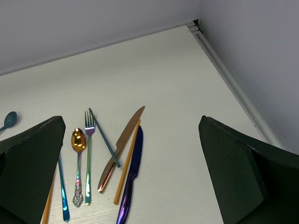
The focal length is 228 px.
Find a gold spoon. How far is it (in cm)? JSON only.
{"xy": [78, 140], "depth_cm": 49.7}
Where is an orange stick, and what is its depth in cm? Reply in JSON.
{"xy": [127, 162], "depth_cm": 45.6}
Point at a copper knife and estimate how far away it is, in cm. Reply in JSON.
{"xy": [121, 148], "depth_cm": 47.9}
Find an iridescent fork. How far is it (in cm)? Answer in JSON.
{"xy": [89, 154], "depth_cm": 48.7}
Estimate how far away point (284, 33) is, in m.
0.384
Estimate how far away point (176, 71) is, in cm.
60.4
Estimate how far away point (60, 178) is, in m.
0.464
